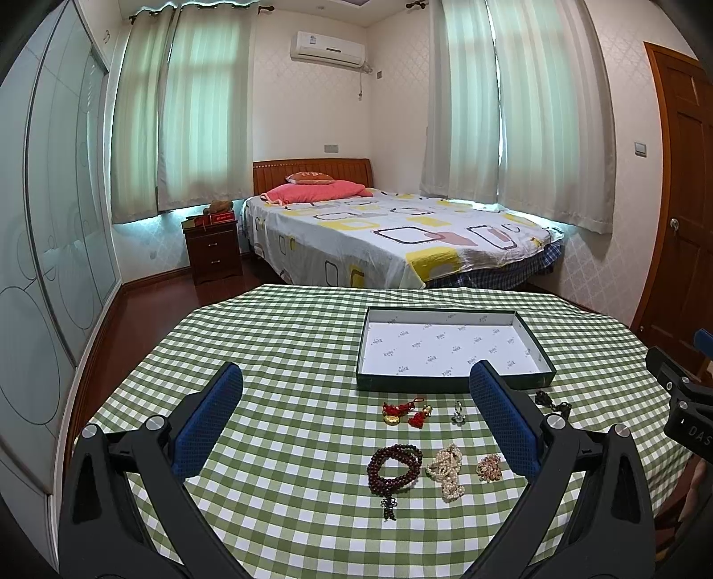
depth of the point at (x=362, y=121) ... 2.772 m
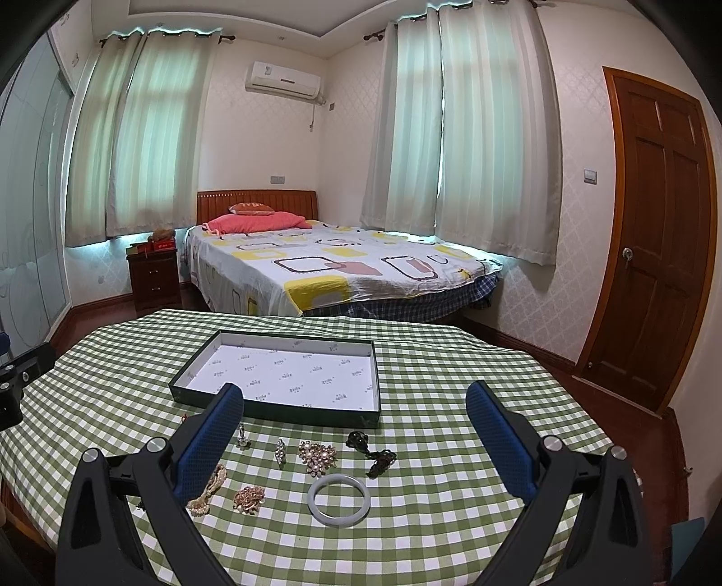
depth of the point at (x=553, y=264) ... 1.349 m
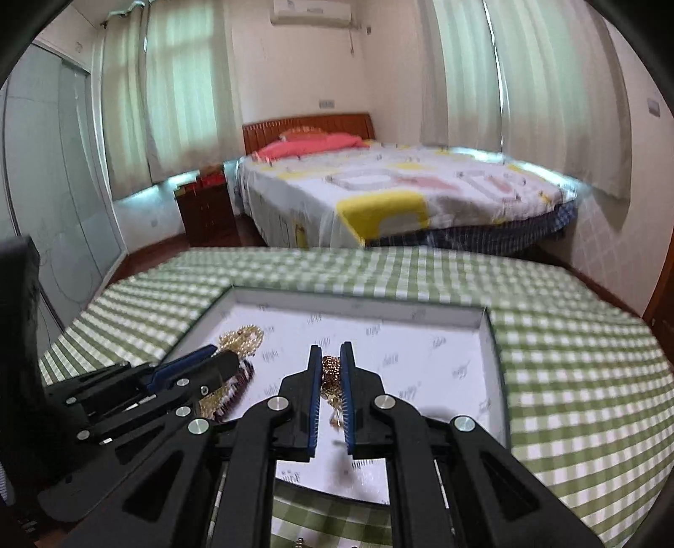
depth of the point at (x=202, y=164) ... 1.942 m
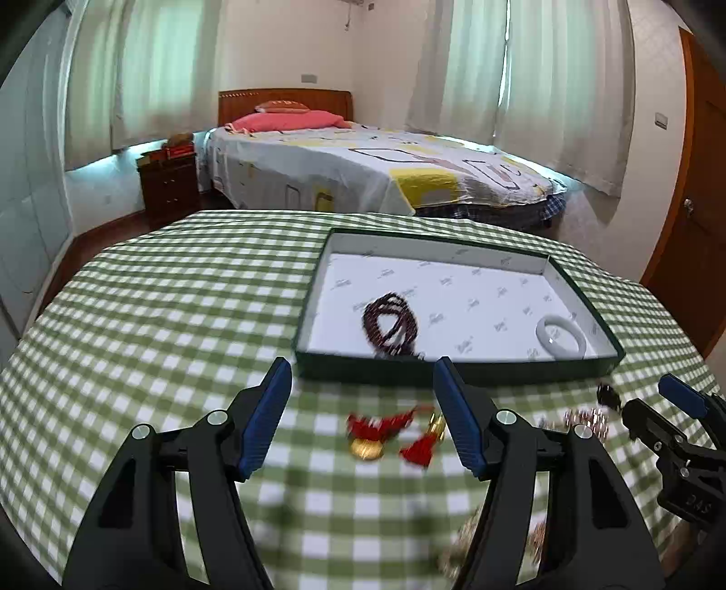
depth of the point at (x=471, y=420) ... 0.075 m
